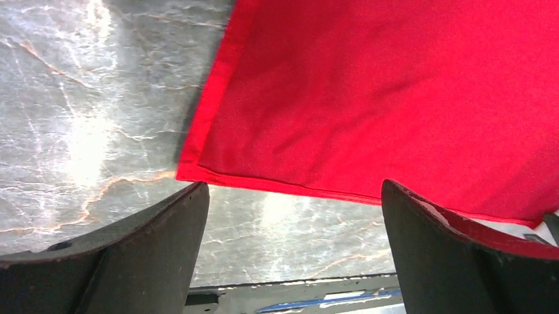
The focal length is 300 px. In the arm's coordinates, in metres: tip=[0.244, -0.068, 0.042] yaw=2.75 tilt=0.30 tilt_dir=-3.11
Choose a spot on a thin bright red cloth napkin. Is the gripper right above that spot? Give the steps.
Thin bright red cloth napkin: pixel (408, 82)
Where the gripper would land: (278, 142)
Gap right in the picture ≈ 0.075 m
Gap up in the picture ≈ 0.028 m
Picture right, in the arm's axes = (cos(yaw), sin(yaw)) = (cos(2.75), sin(2.75)) = (-0.924, 0.382)
Picture up, in the arm's axes = (-sin(yaw), cos(yaw)) = (-0.382, -0.924)
Move = gap right * picture right + gap up * picture up = 0.075 * (-0.924, 0.382) + 0.028 * (-0.382, -0.924) = (-0.080, 0.003) m
New position = tip + move = (0.244, -0.068) + (-0.080, 0.003) = (0.164, -0.065) m
Distance to move = sqrt((-0.080)^2 + 0.003^2) = 0.080 m
Lined up (within 0.02 m)? 0.080 >= 0.02, so no
